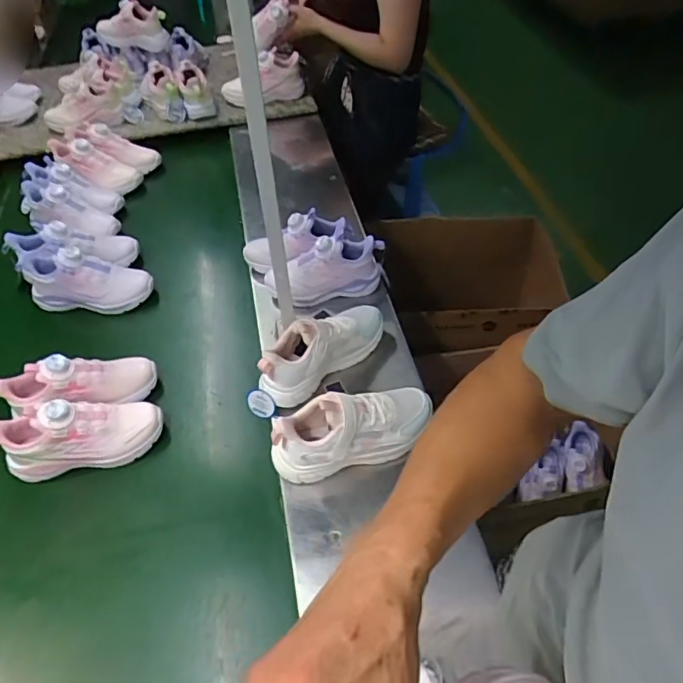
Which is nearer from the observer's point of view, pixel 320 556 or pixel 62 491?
pixel 320 556

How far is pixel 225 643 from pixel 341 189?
3.361 feet

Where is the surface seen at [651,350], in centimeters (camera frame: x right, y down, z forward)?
(17.4, 0.5, 29.7)

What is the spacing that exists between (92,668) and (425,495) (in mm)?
539

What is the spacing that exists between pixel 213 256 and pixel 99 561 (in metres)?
0.608

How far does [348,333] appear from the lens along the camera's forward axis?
32.42 inches

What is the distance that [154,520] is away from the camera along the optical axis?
0.742 meters

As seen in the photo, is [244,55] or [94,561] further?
[94,561]

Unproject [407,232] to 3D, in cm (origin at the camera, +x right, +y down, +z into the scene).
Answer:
(20.1, -32.9, 160.1)

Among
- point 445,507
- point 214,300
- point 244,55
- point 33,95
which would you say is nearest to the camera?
point 445,507

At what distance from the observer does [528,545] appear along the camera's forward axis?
58.1cm

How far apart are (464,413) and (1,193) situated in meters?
1.445

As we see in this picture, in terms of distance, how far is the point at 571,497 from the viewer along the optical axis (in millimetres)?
998

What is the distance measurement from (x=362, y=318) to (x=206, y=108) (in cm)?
91.0

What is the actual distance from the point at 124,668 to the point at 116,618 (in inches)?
2.29

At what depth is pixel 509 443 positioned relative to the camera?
0.366 metres

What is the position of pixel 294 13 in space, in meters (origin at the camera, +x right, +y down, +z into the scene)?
(-0.128, -0.885, 1.427)

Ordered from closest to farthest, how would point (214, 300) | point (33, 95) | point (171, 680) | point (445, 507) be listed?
point (445, 507) < point (171, 680) < point (214, 300) < point (33, 95)

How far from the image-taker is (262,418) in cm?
82.0

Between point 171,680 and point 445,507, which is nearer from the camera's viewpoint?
point 445,507

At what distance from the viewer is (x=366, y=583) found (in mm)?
282

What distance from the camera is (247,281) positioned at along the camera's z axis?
1028 mm

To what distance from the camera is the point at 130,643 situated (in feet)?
2.084
